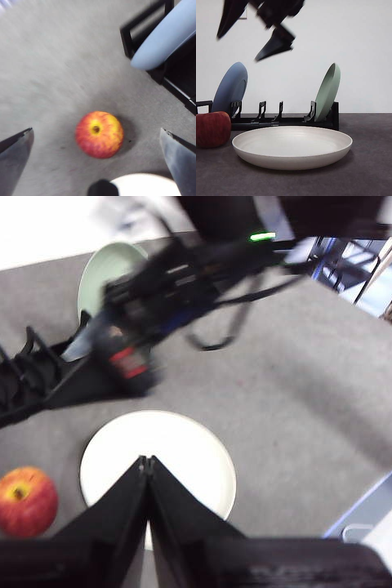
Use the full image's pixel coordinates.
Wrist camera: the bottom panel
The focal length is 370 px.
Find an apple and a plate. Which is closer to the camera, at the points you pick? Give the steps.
Apple: pixel (25, 501), depth ≈ 39.3 cm
Plate: pixel (194, 458), depth ≈ 52.9 cm
Compare the depths: 39.3 < 52.9
Answer: apple
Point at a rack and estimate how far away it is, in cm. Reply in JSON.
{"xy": [2, 392], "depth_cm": 54.5}
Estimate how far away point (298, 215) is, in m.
0.273
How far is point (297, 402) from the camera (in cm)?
64.0
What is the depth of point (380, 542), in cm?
48.5
